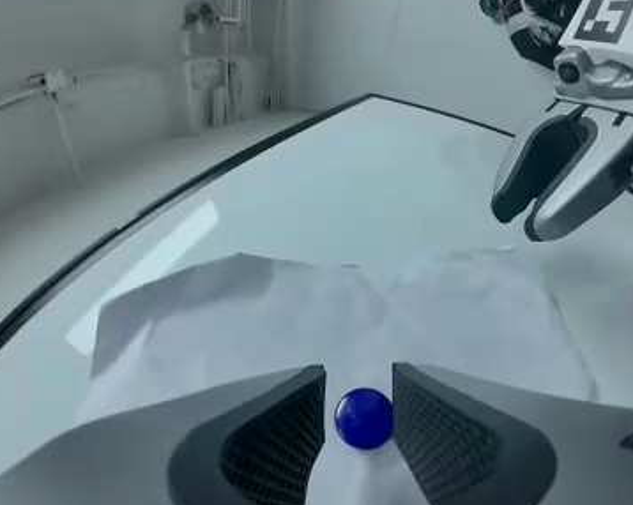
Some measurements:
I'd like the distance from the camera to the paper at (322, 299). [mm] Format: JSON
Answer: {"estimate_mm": 176}
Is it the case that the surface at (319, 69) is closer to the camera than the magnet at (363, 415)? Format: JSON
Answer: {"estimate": false}
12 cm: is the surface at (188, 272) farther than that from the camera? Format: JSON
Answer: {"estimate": true}
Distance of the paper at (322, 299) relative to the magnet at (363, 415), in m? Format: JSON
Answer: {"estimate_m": 0.076}
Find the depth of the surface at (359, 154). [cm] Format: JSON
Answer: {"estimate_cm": 33.4}
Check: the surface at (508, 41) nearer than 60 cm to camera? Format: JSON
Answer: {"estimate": false}
